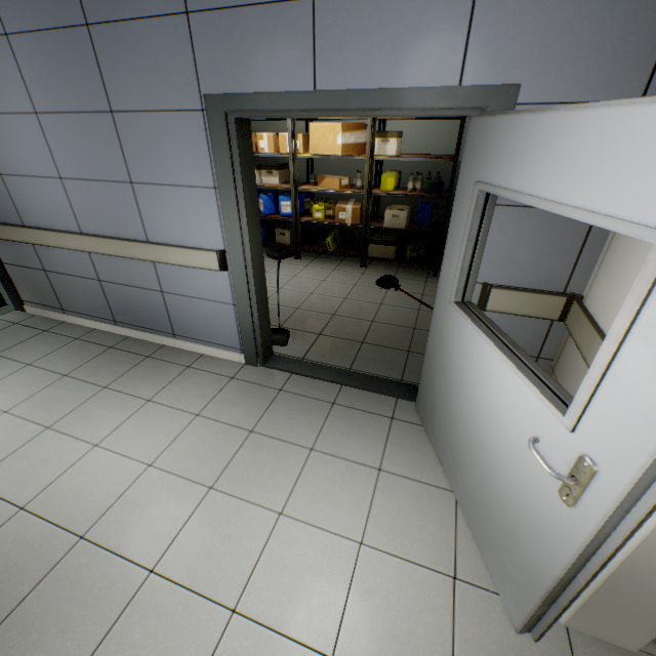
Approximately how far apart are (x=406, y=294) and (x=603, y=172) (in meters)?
3.71

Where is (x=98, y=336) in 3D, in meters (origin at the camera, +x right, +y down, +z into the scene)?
(-2.57, 0.10, 3.69)

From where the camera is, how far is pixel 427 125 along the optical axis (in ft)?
16.2

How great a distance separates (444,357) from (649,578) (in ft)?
4.08

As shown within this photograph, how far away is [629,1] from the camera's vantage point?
140 centimetres

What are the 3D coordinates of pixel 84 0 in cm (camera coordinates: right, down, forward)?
(-158, -213, 213)

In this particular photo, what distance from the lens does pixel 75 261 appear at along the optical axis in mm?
3416

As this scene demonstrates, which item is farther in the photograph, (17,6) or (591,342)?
(17,6)

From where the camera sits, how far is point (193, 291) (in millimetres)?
3062

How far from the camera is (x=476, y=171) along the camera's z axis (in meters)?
1.65

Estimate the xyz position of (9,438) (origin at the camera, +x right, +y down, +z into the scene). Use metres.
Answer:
(-2.39, 0.83, 2.46)

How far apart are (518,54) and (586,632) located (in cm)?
274

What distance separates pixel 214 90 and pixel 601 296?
263 cm

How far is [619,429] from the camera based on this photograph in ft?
3.15

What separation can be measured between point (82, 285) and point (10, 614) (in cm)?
295

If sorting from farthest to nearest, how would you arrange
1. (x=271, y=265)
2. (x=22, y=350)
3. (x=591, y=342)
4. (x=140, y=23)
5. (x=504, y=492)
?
1. (x=271, y=265)
2. (x=22, y=350)
3. (x=140, y=23)
4. (x=591, y=342)
5. (x=504, y=492)

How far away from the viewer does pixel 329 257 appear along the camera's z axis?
6031 mm

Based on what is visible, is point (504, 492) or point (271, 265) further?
point (271, 265)

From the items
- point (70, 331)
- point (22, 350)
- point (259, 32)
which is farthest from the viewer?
point (70, 331)

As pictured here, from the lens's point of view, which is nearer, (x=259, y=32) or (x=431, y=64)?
(x=431, y=64)

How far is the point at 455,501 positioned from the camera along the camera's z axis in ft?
6.74

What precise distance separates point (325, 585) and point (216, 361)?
2.20m

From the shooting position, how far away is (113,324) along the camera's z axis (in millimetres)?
3723
